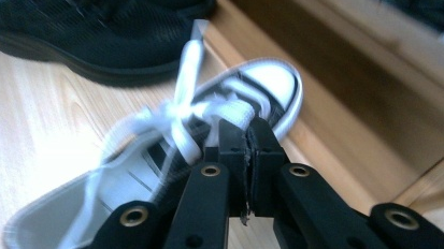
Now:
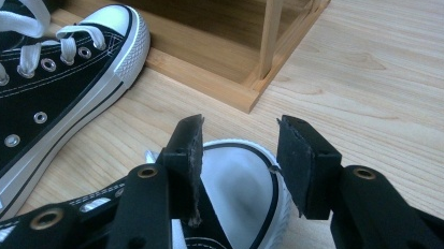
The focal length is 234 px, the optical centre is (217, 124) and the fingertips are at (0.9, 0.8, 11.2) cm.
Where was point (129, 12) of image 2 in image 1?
[295, 81]
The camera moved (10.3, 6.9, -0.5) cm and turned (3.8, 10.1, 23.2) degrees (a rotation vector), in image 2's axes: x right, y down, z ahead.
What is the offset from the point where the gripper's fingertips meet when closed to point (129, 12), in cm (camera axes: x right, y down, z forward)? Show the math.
In image 1: (295, 81)
Lens distortion: small
Without the rotation = (295, 81) rotated by (-3.8, -10.1, -23.2) degrees = (233, 80)
Parallax in x = 233 - 129 = 104 px
Pixels from centre = 233 - 217 = 16 px
Depth = (focal length * move right - pixels from centre * move ahead) / parallax = (234 * 10.3 - 16 * (-0.5)) / 104 = (2410.2 - (-8)) / 104 = 2418.2 / 104 = 23.3 cm
Right of the camera ~ -8.8 cm
Down from the camera ~ -11.3 cm
Offset = (right, down, depth) - fingertips = (-8.8, -11.3, 23.3) - (0.9, 0.8, 11.2) = (-9.7, -12.1, 12.1) cm
Would the fingertips close on that exact spot? no
